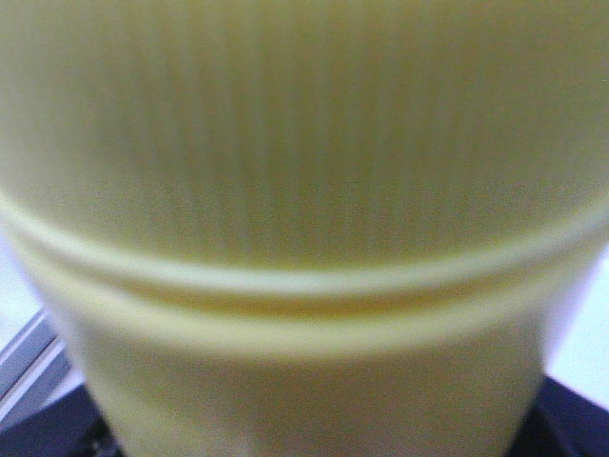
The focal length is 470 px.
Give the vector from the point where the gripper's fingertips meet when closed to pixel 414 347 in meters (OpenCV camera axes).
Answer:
(0.026, 0.002, 0.007)

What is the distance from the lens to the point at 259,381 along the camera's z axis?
0.079 metres

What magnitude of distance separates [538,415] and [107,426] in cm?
7.7

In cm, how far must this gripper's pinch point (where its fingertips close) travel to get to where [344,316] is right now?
2.1

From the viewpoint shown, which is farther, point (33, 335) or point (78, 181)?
point (33, 335)

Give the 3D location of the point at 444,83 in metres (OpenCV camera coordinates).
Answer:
(0.035, -0.032, 0.114)

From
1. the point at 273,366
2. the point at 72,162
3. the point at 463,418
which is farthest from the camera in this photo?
the point at 72,162

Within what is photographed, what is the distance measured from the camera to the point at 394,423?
101 mm

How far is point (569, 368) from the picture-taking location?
0.234m

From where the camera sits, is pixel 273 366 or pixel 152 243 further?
pixel 152 243

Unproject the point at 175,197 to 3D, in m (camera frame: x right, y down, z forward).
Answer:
(-0.034, -0.005, 0.126)

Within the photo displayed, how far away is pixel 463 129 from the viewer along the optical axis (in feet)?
0.404

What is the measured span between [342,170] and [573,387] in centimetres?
18.8

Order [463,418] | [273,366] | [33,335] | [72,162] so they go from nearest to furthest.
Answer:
[463,418], [273,366], [72,162], [33,335]

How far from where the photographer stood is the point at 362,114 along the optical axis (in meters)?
0.113

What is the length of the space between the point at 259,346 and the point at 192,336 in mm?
41

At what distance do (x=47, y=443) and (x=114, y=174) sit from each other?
0.069 metres

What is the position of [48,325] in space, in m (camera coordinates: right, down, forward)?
(-0.112, 0.048, 0.210)

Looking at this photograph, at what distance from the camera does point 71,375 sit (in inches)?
8.87

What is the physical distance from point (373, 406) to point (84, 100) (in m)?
0.095

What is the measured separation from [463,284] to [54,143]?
0.129 meters

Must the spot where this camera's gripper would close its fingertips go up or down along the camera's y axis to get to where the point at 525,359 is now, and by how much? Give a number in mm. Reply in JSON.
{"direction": "down", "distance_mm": 25}

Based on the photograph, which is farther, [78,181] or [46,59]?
[78,181]

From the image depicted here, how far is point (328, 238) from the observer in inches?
5.12

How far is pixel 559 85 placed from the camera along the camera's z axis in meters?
0.129

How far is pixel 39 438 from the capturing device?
0.073 metres

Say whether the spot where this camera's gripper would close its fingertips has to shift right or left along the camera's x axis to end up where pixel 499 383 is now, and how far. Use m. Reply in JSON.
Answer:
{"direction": "right", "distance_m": 0.041}
